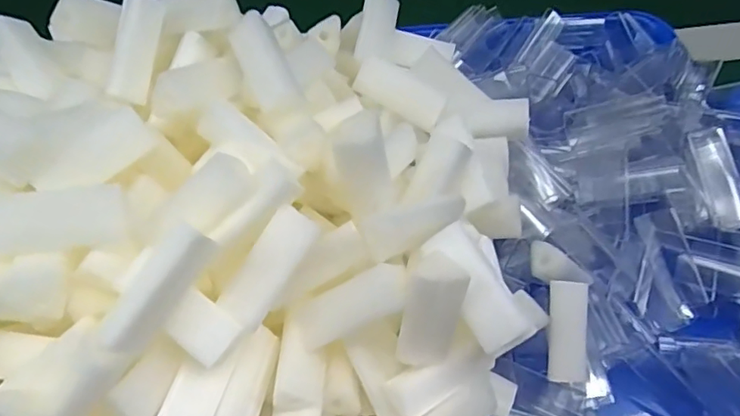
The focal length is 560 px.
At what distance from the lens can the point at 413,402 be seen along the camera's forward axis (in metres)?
0.21

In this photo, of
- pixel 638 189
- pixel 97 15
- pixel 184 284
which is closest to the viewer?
pixel 184 284

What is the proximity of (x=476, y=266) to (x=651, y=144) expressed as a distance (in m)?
0.20

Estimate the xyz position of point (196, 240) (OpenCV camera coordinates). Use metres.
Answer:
(-0.055, 0.010, 0.178)

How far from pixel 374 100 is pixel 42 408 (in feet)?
0.62

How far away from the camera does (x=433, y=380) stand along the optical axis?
0.21 m

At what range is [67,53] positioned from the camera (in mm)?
257

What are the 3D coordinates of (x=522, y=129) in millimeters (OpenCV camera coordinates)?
(76, -39, 279)

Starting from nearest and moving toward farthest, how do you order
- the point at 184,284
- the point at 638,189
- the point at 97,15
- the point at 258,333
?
the point at 184,284
the point at 258,333
the point at 97,15
the point at 638,189

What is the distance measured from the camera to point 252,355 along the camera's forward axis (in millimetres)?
211

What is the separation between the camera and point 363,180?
0.22 m

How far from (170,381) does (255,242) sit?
0.06 m

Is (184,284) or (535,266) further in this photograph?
(535,266)

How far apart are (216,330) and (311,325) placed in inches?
1.52

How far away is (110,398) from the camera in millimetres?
183

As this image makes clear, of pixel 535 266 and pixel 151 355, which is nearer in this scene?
pixel 151 355

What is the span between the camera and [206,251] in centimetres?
18.3

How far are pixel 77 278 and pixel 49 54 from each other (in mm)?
122

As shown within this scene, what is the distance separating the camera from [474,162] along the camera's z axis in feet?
0.83

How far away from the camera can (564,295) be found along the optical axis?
26.0 centimetres

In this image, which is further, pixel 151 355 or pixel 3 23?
pixel 3 23

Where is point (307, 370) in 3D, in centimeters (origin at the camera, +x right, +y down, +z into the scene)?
(-2.4, 6.3, 21.6)

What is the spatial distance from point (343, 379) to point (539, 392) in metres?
0.12
